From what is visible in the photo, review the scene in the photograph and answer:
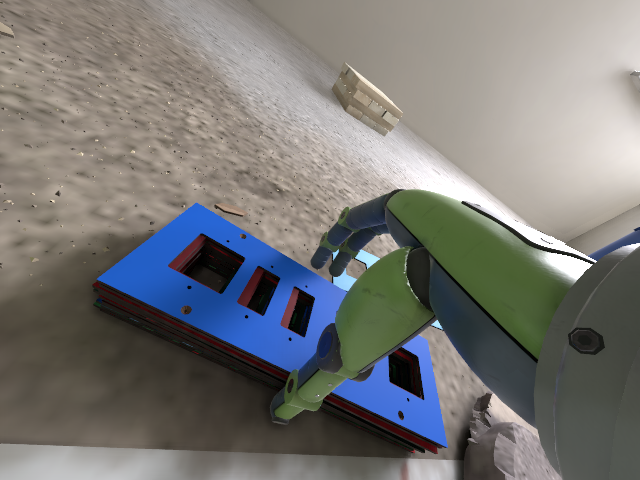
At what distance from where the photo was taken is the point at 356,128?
0.817 m

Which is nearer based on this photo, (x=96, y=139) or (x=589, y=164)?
(x=96, y=139)

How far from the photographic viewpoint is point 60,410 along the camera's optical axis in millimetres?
105

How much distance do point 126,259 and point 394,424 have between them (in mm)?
199

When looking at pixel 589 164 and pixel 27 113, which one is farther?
pixel 589 164

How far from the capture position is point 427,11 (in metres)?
1.426

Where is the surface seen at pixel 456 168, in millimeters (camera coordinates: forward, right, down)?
(1990, 1182, -619)

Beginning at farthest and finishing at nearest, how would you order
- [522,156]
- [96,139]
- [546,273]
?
[522,156] > [96,139] > [546,273]

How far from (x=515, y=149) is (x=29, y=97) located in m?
2.783

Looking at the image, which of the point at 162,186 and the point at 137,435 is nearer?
the point at 137,435

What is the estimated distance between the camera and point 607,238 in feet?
8.385

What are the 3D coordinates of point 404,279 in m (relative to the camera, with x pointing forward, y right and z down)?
(0.076, 0.028, 0.013)

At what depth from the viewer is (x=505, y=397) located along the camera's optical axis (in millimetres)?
52

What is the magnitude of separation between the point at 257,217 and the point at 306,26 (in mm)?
1812

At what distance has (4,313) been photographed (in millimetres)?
114

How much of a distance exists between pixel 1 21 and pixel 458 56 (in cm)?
212.7

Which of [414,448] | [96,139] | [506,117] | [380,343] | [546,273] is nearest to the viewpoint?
[546,273]

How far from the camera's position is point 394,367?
222 millimetres

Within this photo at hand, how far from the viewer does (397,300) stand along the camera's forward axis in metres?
0.077

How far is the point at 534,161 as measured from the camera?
2111mm

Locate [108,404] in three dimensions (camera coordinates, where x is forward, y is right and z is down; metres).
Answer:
(0.114, -0.105, 0.082)

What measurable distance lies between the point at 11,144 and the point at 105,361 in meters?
0.176

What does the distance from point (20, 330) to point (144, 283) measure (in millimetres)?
58
